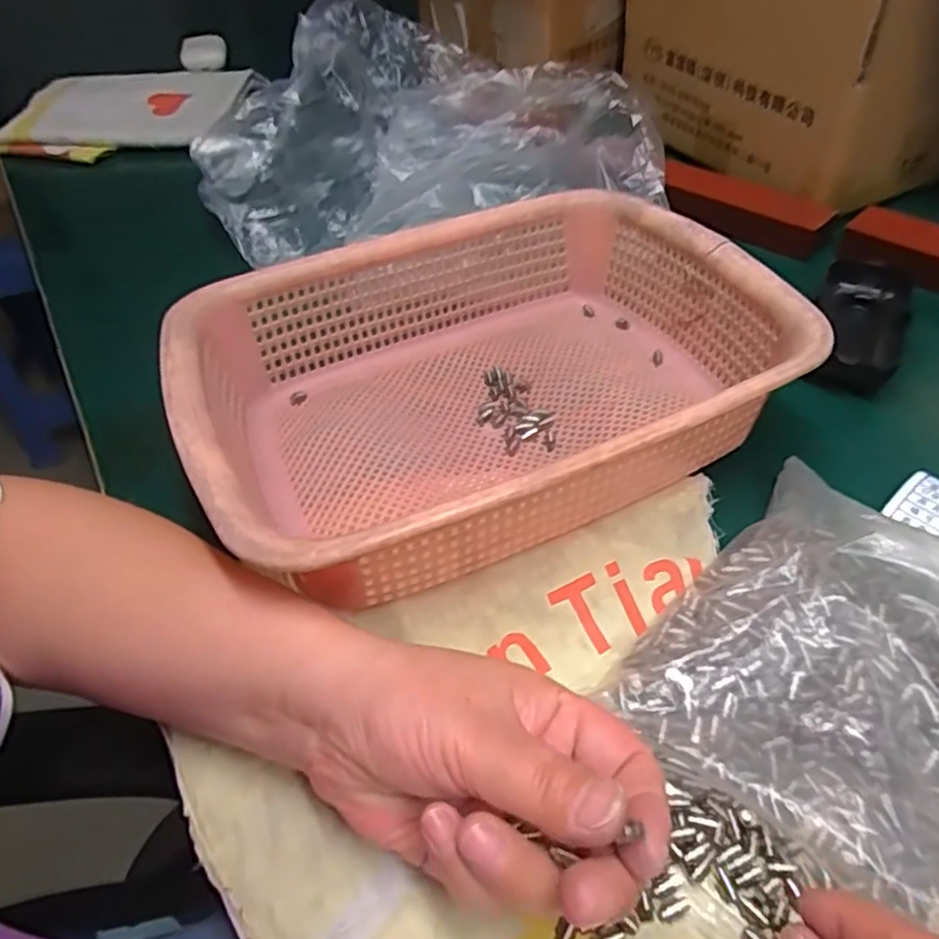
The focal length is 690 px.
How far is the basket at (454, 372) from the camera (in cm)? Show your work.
Edge pixels: (191, 486), (819, 308)
Physical size ≈ 34.2 cm
Apparent size = sqrt((819 - 191)^2 + (486 - 308)^2) = 653 px
Depth = focal length * physical size / apparent size = 690 * 34.2 / 653 = 36.1 cm
